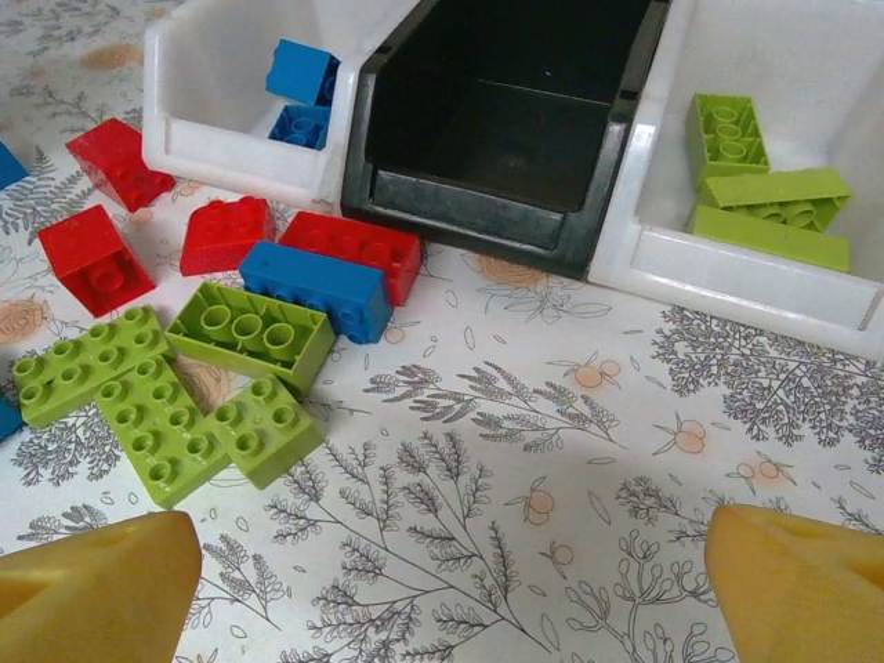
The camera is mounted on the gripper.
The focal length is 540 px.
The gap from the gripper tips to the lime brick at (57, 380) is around 22.3 centimeters.
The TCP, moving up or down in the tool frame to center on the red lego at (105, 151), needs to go 3.7 centimeters up.
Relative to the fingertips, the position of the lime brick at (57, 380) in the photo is higher.
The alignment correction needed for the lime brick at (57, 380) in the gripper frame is 17.1 centimeters to the left and 4.7 centimeters down.
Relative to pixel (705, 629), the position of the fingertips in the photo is higher.
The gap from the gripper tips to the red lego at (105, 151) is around 30.4 centimeters.
